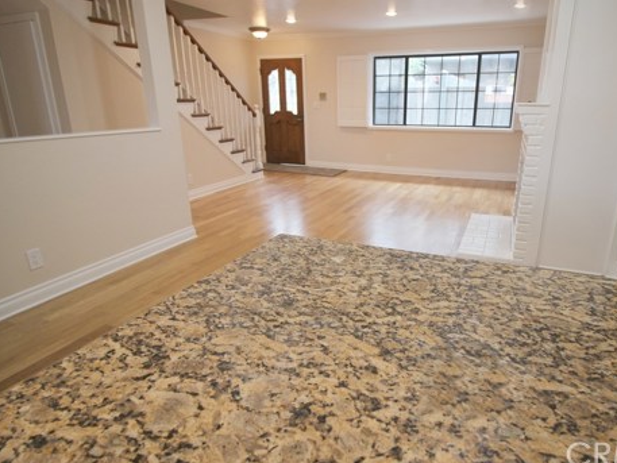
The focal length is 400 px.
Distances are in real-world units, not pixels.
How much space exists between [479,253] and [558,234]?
0.70 meters

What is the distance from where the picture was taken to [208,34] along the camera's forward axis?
6.85 m

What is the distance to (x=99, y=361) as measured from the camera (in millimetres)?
655

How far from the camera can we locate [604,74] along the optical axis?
2403 mm

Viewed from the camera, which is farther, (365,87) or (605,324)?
(365,87)

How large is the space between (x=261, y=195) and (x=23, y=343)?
3653mm

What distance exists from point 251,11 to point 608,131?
4.46m

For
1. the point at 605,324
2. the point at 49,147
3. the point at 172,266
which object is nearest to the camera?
the point at 605,324

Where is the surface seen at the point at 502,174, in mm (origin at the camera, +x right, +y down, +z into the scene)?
(3214, -936, 6283)

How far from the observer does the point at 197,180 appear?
5.65m

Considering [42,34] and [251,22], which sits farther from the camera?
[251,22]

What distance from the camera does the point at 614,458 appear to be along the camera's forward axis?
1.34ft

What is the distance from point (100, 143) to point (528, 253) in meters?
3.30

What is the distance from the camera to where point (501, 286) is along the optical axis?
2.68 ft

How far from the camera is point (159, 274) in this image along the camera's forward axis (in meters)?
3.26

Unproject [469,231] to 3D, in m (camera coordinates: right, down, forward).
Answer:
(1.69, 0.00, 4.03)

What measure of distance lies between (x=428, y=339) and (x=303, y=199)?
492cm

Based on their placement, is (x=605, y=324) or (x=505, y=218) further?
(x=505, y=218)

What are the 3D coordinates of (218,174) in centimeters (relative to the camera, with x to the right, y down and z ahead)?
(-127, -82, 596)

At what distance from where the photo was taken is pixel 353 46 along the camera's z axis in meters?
6.96

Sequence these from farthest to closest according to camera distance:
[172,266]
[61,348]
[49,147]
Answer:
[172,266]
[49,147]
[61,348]

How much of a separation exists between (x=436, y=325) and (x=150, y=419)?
1.50ft

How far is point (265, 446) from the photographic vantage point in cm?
46
